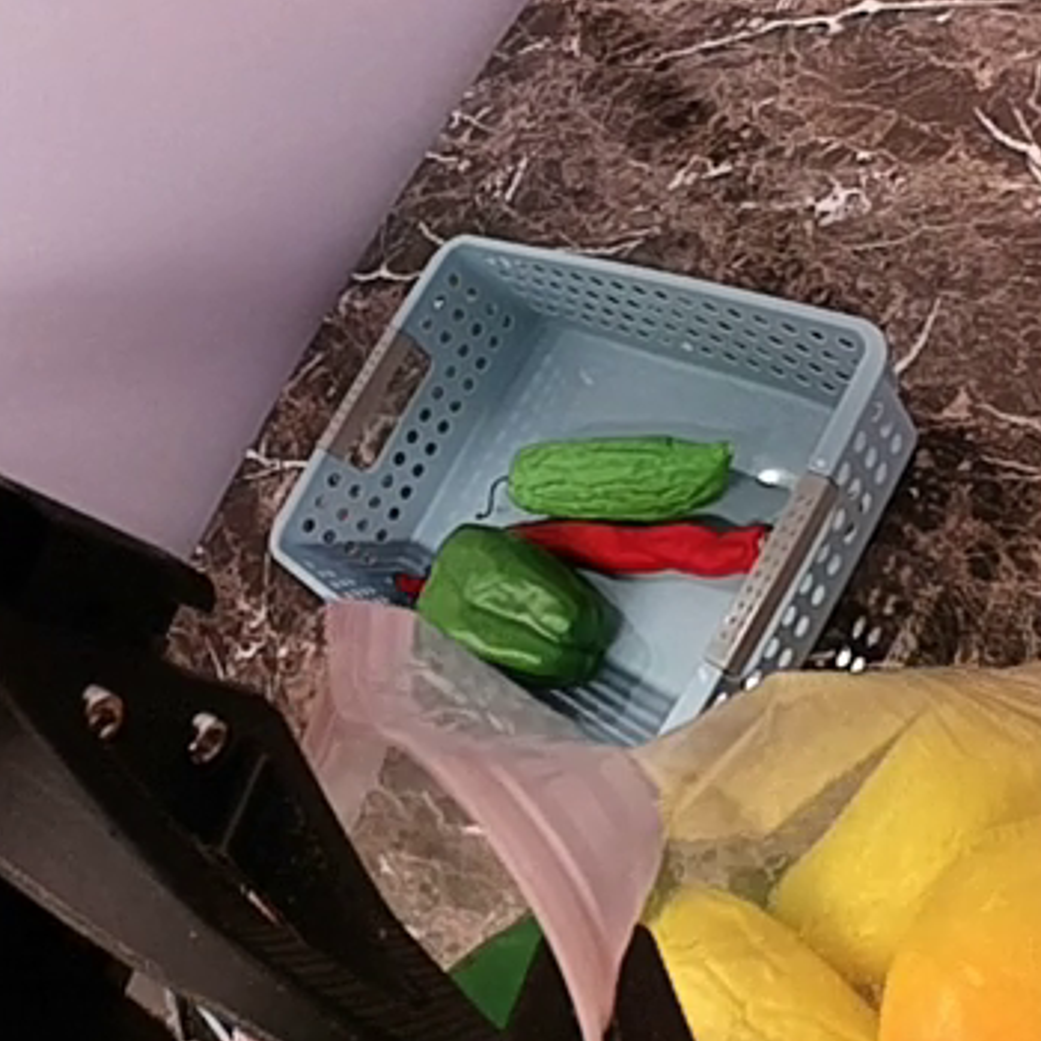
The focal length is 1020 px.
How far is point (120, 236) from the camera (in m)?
0.69
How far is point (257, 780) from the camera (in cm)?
13.2
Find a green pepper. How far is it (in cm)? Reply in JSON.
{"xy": [498, 596], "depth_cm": 45.6}
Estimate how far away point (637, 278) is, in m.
0.47
